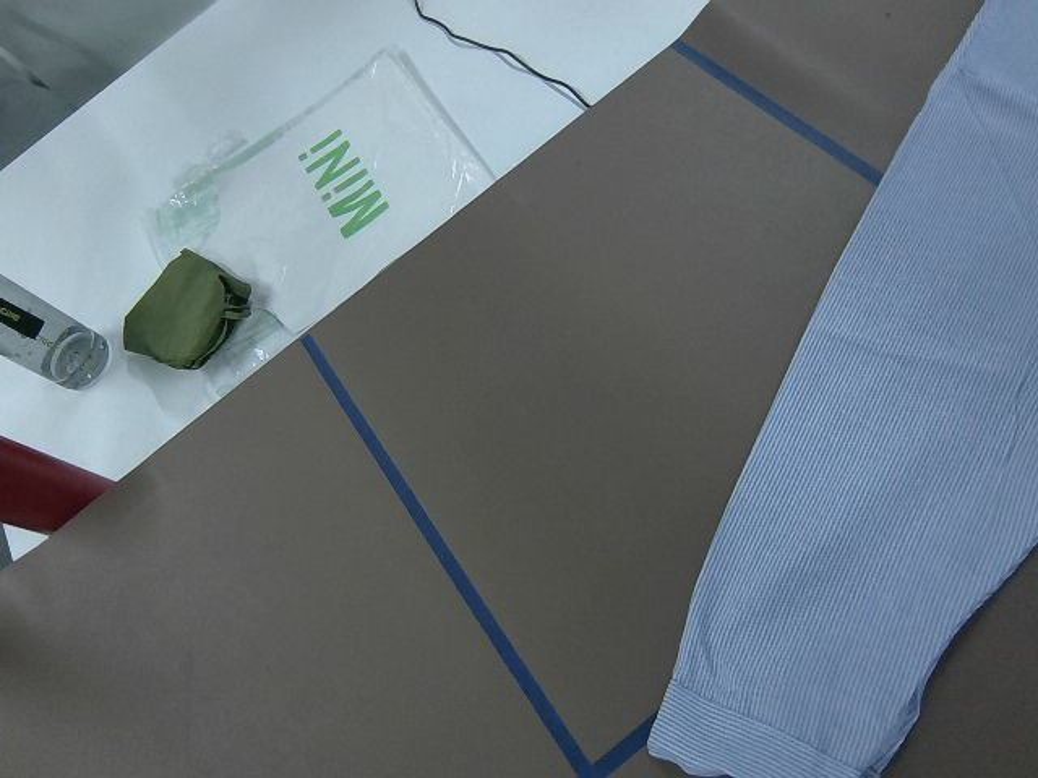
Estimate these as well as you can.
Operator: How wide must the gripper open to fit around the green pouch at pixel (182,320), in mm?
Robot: That'd be about 113 mm.
